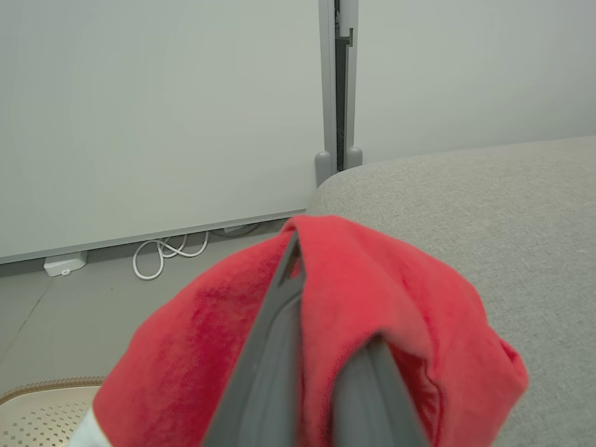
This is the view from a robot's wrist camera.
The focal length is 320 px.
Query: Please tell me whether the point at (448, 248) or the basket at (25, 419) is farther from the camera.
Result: It's the basket at (25, 419).
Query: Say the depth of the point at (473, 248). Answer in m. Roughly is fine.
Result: Roughly 0.30 meters.
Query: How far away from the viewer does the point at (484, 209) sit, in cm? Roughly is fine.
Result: 34 centimeters, roughly.
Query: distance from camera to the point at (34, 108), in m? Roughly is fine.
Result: Looks like 0.63 meters.
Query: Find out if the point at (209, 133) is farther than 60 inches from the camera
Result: no
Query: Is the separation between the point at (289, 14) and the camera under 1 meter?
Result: yes
